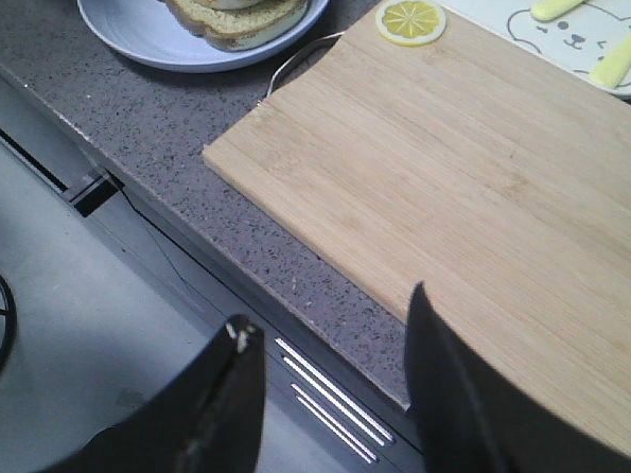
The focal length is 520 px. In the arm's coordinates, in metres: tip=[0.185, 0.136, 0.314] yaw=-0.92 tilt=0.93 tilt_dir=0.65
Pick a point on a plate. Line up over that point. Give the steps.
Plate: pixel (135, 22)
Spot straight below the gripper: (336, 461)
Error right in the picture ~ -0.169 m
Error up in the picture ~ 0.351 m
Picture right, in the arm's axes = (cos(yaw), sin(yaw)) = (cos(-0.92), sin(-0.92)) = (0.606, -0.796)
Picture up, in the arm's axes = (-sin(yaw), cos(yaw)) = (0.796, 0.606)
Move = error right * picture right + error up * picture up = -0.169 * (0.606, -0.796) + 0.351 * (0.796, 0.606) = (0.177, 0.347) m
Target = tip + move = (0.185, 0.136) + (0.177, 0.347) = (0.362, 0.483) m
Length of the move = sqrt(0.177**2 + 0.347**2) = 0.390 m
Lined up before moving (within 0.02 m)? 0.390 >= 0.02, so no
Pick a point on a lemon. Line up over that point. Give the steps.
Lemon: pixel (413, 21)
Spot straight below the gripper: (336, 461)
Error right in the picture ~ 0.072 m
Error up in the picture ~ 0.325 m
Picture right, in the arm's axes = (cos(yaw), sin(yaw)) = (cos(-0.92), sin(-0.92)) = (0.606, -0.796)
Picture up, in the arm's axes = (-sin(yaw), cos(yaw)) = (0.796, 0.606)
Move = error right * picture right + error up * picture up = 0.072 * (0.606, -0.796) + 0.325 * (0.796, 0.606) = (0.302, 0.140) m
Target = tip + move = (0.185, 0.136) + (0.302, 0.140) = (0.487, 0.276) m
Length of the move = sqrt(0.302**2 + 0.140**2) = 0.333 m
Lined up before moving (within 0.02 m)? 0.333 >= 0.02, so no
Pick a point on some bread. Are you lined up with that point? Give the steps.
Bread: pixel (247, 28)
Spot straight below the gripper: (336, 461)
Error right in the picture ~ -0.065 m
Error up in the picture ~ 0.320 m
Picture right, in the arm's axes = (cos(yaw), sin(yaw)) = (cos(-0.92), sin(-0.92)) = (0.606, -0.796)
Picture up, in the arm's axes = (-sin(yaw), cos(yaw)) = (0.796, 0.606)
Move = error right * picture right + error up * picture up = -0.065 * (0.606, -0.796) + 0.320 * (0.796, 0.606) = (0.215, 0.246) m
Target = tip + move = (0.185, 0.136) + (0.215, 0.246) = (0.400, 0.382) m
Length of the move = sqrt(0.215**2 + 0.246**2) = 0.327 m
Lined up (within 0.02 m)? 0.327 >= 0.02, so no
